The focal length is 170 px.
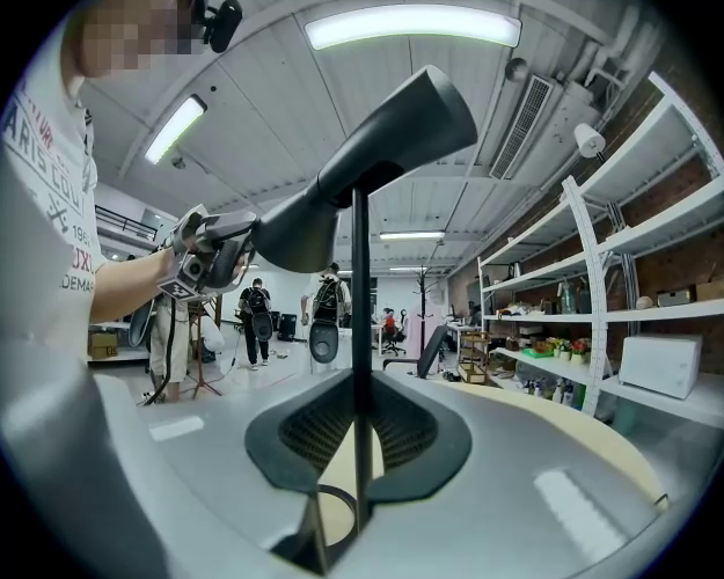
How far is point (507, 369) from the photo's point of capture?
6.228 feet

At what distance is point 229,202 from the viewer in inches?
100.66

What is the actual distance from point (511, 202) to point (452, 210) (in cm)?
105.5

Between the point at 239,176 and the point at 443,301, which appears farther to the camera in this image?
the point at 443,301

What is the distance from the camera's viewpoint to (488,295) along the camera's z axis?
2.509 m

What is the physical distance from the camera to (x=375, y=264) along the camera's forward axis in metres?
4.806

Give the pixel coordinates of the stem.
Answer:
(358, 341)

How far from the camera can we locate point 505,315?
186.5 centimetres

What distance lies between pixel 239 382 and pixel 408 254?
15.371 feet

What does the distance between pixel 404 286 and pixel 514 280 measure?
317.2 centimetres

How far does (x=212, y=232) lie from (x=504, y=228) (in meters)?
3.674

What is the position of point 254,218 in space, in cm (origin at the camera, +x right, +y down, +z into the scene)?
(-14.6, -9.6, 20.5)

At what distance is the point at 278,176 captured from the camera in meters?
2.105

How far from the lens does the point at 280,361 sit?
323.0 centimetres

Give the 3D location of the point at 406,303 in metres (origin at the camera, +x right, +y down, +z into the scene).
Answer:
(1.196, 0.395, 4.655)

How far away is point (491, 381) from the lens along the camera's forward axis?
192.2 cm

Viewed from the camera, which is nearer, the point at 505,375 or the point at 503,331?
the point at 505,375

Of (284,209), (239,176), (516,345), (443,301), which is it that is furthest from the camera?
(443,301)
